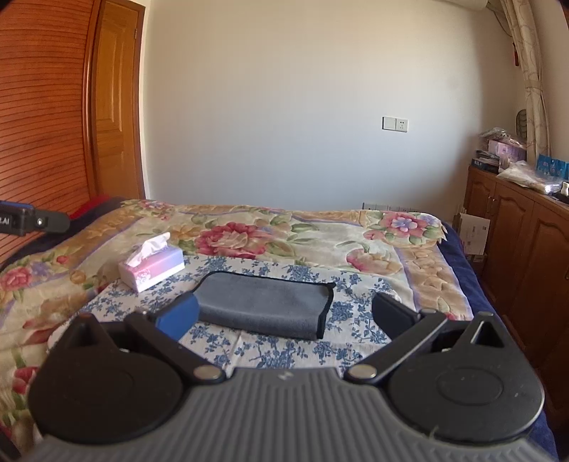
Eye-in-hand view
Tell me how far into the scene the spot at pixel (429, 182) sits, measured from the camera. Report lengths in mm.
1511 mm.
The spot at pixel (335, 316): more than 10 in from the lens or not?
Yes.
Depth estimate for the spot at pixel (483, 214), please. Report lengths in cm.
121.8 cm.
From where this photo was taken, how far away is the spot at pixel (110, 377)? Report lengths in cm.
4.5 cm.
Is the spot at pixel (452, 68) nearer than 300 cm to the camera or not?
Yes.
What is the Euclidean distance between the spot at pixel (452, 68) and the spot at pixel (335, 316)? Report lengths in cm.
171.7 cm.
